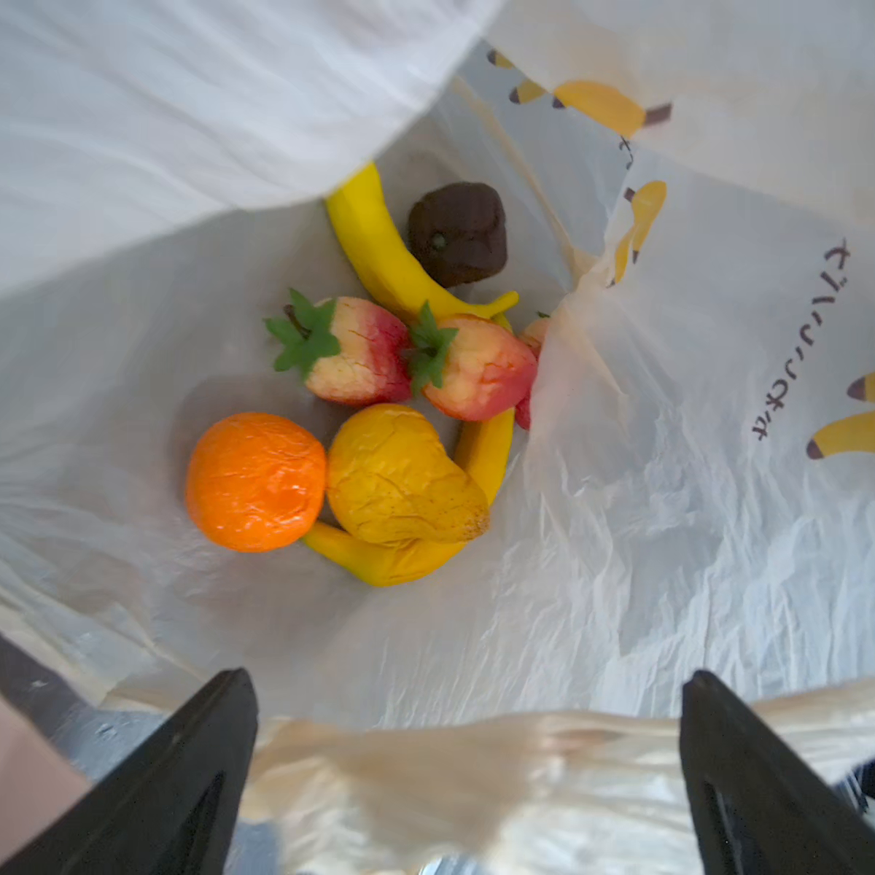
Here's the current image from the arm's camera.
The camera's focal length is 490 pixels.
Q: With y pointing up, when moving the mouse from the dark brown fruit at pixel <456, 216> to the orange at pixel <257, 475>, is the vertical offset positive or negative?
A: negative
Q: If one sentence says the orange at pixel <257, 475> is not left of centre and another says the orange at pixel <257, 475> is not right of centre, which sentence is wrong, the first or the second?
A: the first
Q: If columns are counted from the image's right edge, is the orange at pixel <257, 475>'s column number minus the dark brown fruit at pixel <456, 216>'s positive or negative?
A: positive
